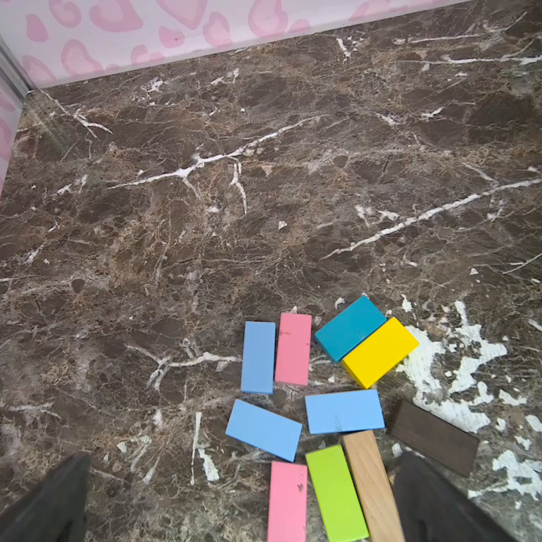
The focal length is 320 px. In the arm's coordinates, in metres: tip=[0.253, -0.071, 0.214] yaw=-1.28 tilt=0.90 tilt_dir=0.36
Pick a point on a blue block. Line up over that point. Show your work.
Blue block: at (257, 356)
Going straight down, the gripper lands at: (263, 455)
Offset right in the picture ≈ -0.002 m
Offset up in the picture ≈ 0.077 m
Picture right, in the arm's axes = (cos(yaw), sin(yaw)) = (cos(-1.28), sin(-1.28)) = (0.287, -0.958)
Picture up, in the arm's axes = (-sin(yaw), cos(yaw)) = (0.958, 0.287)
Move = offset right · picture right + offset up · picture up = -0.002 · (0.287, -0.958) + 0.077 · (0.958, 0.287) = (0.073, 0.024) m
Target = tip + move = (0.253, -0.071) + (0.073, 0.024) = (0.326, -0.047) m
Length of the move = √(0.073² + 0.024²) = 0.077 m
Lined up before the move (within 0.02 m)? 0.077 ≥ 0.02, so no
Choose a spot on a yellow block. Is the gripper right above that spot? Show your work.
Yellow block: at (380, 351)
Going straight down, the gripper lands at: (263, 455)
Offset right in the picture ≈ 0.105 m
Offset up in the picture ≈ 0.076 m
Picture right, in the arm's axes = (cos(yaw), sin(yaw)) = (cos(-1.28), sin(-1.28)) = (0.287, -0.958)
Picture up, in the arm's axes = (-sin(yaw), cos(yaw)) = (0.958, 0.287)
Move = offset right · picture right + offset up · picture up = 0.105 · (0.287, -0.958) + 0.076 · (0.958, 0.287) = (0.103, -0.079) m
Target = tip + move = (0.253, -0.071) + (0.103, -0.079) = (0.356, -0.150) m
Length of the move = √(0.103² + (-0.079)²) = 0.130 m
Lined up (within 0.02 m)? 0.130 ≥ 0.02, so no
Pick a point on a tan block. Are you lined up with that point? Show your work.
Tan block: at (371, 489)
Going straight down, the gripper lands at: (263, 455)
Offset right in the picture ≈ 0.083 m
Offset up in the picture ≈ -0.023 m
Picture right, in the arm's axes = (cos(yaw), sin(yaw)) = (cos(-1.28), sin(-1.28)) = (0.287, -0.958)
Picture up, in the arm's axes = (-sin(yaw), cos(yaw)) = (0.958, 0.287)
Move = offset right · picture right + offset up · picture up = 0.083 · (0.287, -0.958) + (-0.023) · (0.958, 0.287) = (0.002, -0.086) m
Target = tip + move = (0.253, -0.071) + (0.002, -0.086) = (0.255, -0.157) m
Length of the move = √(0.002² + (-0.086)²) = 0.086 m
Lined up (within 0.02 m)? 0.086 ≥ 0.02, so no
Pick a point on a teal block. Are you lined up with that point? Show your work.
Teal block: at (349, 328)
Going straight down, the gripper lands at: (263, 455)
Offset right in the picture ≈ 0.082 m
Offset up in the picture ≈ 0.097 m
Picture right, in the arm's axes = (cos(yaw), sin(yaw)) = (cos(-1.28), sin(-1.28)) = (0.287, -0.958)
Picture up, in the arm's axes = (-sin(yaw), cos(yaw)) = (0.958, 0.287)
Move = offset right · picture right + offset up · picture up = 0.082 · (0.287, -0.958) + 0.097 · (0.958, 0.287) = (0.116, -0.051) m
Target = tip + move = (0.253, -0.071) + (0.116, -0.051) = (0.369, -0.122) m
Length of the move = √(0.116² + (-0.051)²) = 0.127 m
Lined up (within 0.02 m)? 0.127 ≥ 0.02, so no
